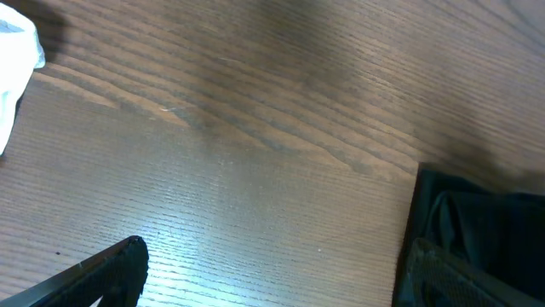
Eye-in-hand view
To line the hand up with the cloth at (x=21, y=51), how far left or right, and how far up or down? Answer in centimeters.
left 17.9 / up 5.2
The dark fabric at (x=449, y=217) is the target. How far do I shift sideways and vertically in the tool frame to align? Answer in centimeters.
right 17.2 / down 10.2
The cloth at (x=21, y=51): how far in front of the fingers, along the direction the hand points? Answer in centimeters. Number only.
13.5
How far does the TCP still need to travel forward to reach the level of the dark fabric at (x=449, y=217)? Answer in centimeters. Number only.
14.5
